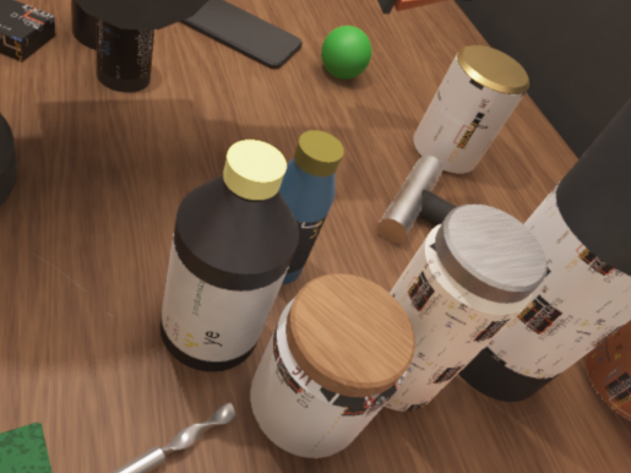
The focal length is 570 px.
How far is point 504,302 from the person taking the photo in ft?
0.986

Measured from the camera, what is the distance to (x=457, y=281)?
0.301 meters

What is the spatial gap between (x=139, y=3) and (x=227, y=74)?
0.255 m

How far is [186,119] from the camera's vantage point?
1.758 feet

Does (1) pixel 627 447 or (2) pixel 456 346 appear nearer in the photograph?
(2) pixel 456 346

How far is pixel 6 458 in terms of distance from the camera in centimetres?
27.9

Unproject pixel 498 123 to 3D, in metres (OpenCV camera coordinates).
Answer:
(0.175, -0.109, 0.550)

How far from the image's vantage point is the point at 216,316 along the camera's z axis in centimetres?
32.8

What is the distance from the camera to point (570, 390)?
1.499 feet

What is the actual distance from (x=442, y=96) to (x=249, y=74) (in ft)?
0.678

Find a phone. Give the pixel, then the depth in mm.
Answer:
(244, 33), 646 mm

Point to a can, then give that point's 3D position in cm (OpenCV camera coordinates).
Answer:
[471,108], at (14.5, -12.0, 53.7)

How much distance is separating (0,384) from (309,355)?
0.192 m

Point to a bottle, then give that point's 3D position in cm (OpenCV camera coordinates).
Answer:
[228, 260], at (-4.5, 1.2, 29.5)

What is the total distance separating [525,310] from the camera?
1.213 ft

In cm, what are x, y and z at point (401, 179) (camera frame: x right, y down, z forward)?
(8.5, -5.7, 56.9)

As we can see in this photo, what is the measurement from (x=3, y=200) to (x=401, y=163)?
365mm

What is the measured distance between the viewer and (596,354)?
1.525ft

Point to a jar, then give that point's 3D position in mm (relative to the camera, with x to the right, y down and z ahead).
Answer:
[463, 294], at (78, 31, 303)
